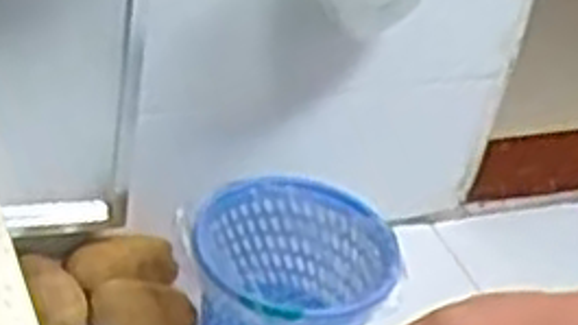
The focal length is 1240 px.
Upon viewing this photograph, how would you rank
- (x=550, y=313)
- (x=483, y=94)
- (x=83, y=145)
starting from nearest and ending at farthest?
1. (x=550, y=313)
2. (x=83, y=145)
3. (x=483, y=94)

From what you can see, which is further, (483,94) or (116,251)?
(483,94)

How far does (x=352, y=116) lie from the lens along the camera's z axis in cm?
172.2

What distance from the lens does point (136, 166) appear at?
1.569 m

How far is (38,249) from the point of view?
155.8 cm

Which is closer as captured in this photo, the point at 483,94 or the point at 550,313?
the point at 550,313

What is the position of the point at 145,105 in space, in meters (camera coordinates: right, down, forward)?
(-0.176, -0.070, 1.513)

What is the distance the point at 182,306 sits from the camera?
1.520m

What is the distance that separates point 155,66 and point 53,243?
26.8 centimetres

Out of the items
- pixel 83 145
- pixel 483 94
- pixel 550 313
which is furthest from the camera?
pixel 483 94

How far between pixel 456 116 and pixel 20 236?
67.5 cm

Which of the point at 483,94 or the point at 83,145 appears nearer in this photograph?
the point at 83,145

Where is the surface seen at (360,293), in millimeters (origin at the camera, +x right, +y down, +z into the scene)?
(83, 152, 1460)

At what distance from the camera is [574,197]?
6.570 ft

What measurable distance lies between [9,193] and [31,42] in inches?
7.69

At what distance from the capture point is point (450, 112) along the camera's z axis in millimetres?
1824

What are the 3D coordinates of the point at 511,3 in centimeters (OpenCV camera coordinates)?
(30.1, -21.7, 174.5)

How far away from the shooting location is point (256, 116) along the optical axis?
163.2 cm

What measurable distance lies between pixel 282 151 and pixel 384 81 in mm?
169

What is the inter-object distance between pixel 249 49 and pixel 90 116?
22.7cm

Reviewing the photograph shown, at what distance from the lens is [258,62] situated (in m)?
1.605

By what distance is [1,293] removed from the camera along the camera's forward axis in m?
0.595

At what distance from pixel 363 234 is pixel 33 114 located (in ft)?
1.370
